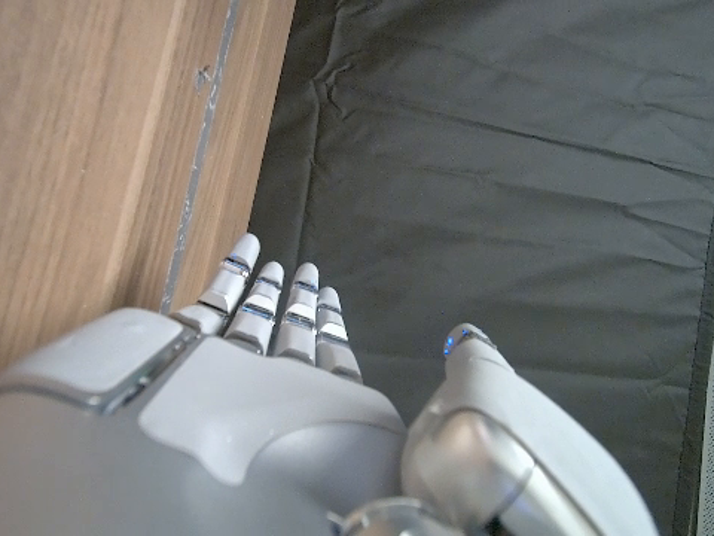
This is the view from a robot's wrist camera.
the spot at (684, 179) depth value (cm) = 68.5
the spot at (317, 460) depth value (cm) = 5.9
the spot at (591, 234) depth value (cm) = 64.2
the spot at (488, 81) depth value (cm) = 61.4
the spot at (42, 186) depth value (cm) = 10.6
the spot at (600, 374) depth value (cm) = 63.7
